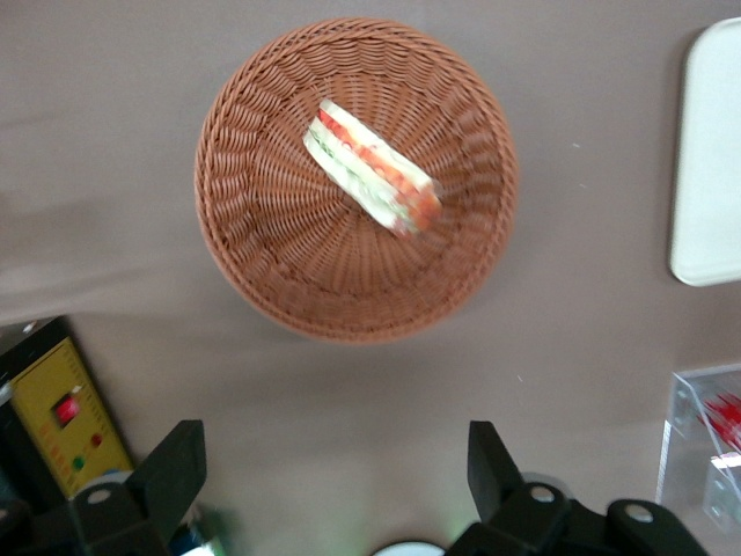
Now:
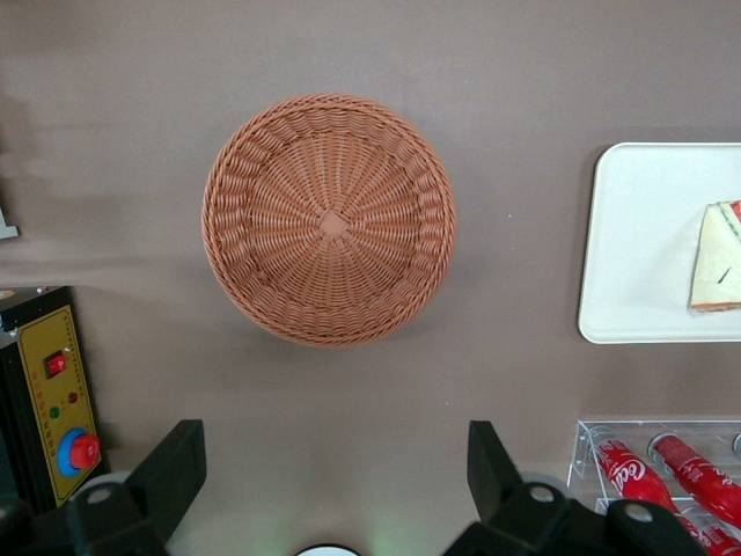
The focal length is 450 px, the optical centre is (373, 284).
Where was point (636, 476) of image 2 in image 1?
out of view
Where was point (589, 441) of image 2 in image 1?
[692, 396]
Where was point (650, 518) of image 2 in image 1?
on the gripper
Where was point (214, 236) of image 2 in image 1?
[218, 232]
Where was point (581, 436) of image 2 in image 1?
[680, 391]
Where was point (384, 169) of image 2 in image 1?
[414, 112]
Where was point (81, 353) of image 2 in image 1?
[96, 388]
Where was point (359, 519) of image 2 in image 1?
[434, 511]
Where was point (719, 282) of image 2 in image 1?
out of view
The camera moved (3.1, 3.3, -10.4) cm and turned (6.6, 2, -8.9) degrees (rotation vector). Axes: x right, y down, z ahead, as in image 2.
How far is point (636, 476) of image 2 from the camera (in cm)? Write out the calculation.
In image 1: out of view, so can't triangulate
Depth ≈ 55.1 cm
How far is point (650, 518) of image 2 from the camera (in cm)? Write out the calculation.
In image 1: it moves with the camera, so can't triangulate
Depth ≈ 9.3 cm
